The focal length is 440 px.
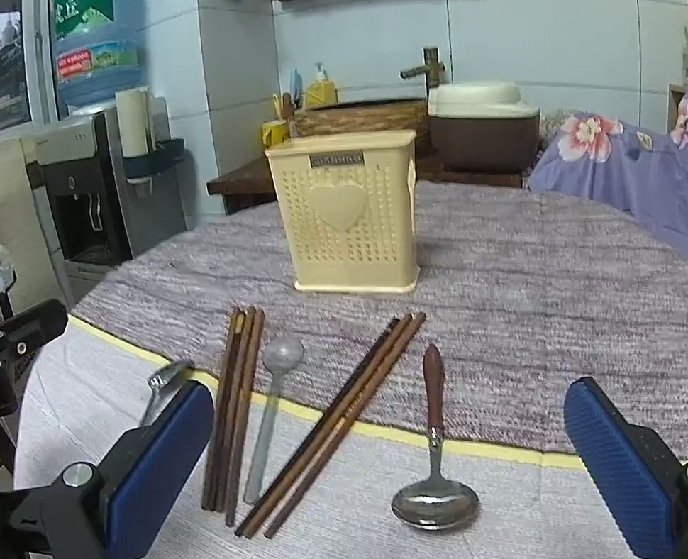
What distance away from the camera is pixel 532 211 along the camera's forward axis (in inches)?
23.88

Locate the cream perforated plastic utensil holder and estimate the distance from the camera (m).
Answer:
(348, 223), 0.428 m

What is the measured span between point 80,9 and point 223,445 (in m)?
1.152

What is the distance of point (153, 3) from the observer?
3.255ft

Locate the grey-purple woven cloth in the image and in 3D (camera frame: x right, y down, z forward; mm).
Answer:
(564, 283), at (228, 6, 410)

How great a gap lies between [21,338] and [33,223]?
122.2 cm

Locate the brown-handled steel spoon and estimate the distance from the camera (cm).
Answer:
(433,457), 25.2 cm

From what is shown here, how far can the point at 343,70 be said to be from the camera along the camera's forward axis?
4.291 ft

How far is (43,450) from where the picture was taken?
27.9 centimetres

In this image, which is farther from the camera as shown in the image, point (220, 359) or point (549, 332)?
point (220, 359)

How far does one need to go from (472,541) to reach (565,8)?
1.345 metres

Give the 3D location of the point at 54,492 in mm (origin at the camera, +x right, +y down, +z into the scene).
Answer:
(-57, 41, 63)

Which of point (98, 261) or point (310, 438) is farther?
point (98, 261)

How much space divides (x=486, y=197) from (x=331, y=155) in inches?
15.18

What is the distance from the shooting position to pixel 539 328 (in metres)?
0.353

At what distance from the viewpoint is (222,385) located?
0.340 meters

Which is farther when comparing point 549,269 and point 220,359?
point 549,269

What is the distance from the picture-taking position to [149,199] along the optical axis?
3.679ft

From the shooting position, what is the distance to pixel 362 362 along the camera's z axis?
345mm

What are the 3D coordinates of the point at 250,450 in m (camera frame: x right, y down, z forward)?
(-0.066, 0.116, 0.278)
